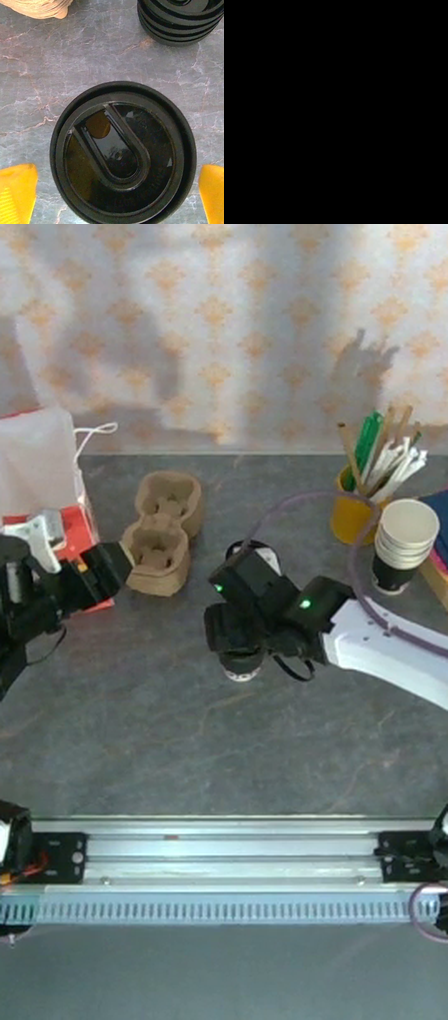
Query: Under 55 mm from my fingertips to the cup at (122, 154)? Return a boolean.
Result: true
